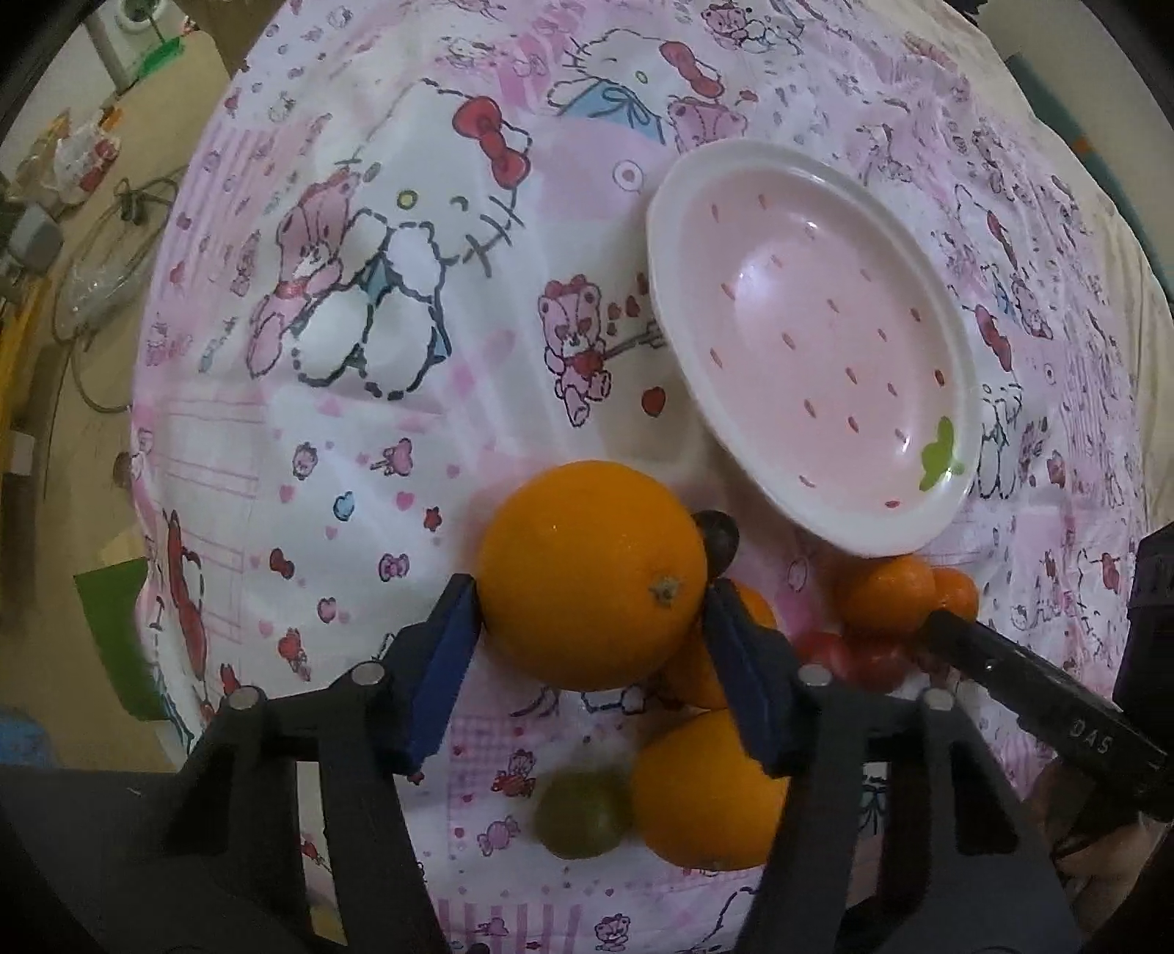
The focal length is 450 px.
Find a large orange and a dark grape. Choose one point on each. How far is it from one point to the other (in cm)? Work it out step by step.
Large orange: at (591, 573), depth: about 9.9 cm
Dark grape: at (718, 533), depth: about 14.1 cm
Gap in the image plane: about 4.1 cm
Depth gap = 14.1 - 9.9 = 4.2 cm
Total distance = sqrt(gap in the image plane^2 + depth gap^2) = sqrt(4.1^2 + 4.2^2) = 5.9 cm
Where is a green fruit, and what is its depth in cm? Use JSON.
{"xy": [582, 811], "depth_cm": 11.0}
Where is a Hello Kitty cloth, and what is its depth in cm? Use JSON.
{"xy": [382, 294], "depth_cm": 12.0}
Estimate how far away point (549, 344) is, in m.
0.144
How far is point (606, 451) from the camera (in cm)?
14.9
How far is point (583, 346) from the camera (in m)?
0.149
